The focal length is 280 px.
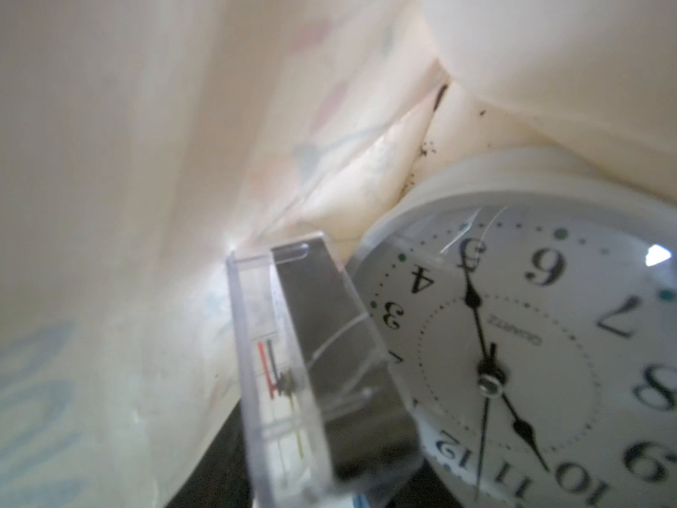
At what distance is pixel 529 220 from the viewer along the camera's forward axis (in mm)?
93

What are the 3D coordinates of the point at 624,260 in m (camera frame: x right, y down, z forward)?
(0.078, 0.002, 0.085)

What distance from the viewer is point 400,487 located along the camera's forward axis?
0.061 meters

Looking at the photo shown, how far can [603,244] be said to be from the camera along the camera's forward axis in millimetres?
87

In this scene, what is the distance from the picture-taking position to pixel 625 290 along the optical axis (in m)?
0.086

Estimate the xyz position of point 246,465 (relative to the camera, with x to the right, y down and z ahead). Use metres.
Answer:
(-0.022, 0.047, 0.066)

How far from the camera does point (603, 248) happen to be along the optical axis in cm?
8.7

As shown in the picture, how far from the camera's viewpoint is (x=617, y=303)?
88 millimetres

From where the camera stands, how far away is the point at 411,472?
2.49 inches

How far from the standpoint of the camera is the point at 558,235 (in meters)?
0.091
